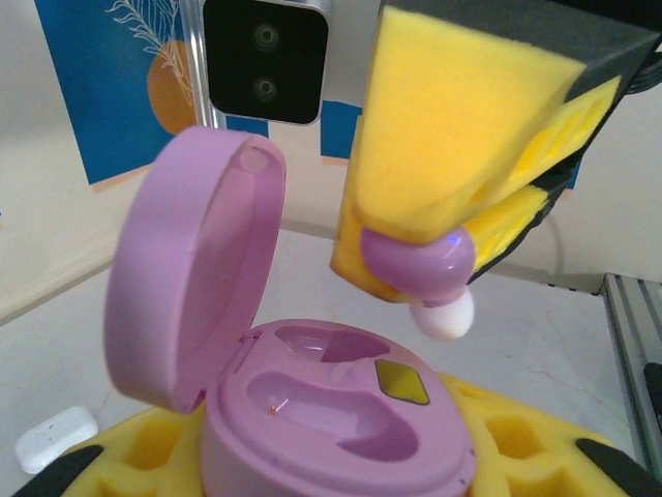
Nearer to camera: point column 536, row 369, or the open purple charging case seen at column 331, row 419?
the open purple charging case seen at column 331, row 419

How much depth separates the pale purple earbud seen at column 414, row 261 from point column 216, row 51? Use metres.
0.068m

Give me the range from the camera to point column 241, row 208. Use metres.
0.081m

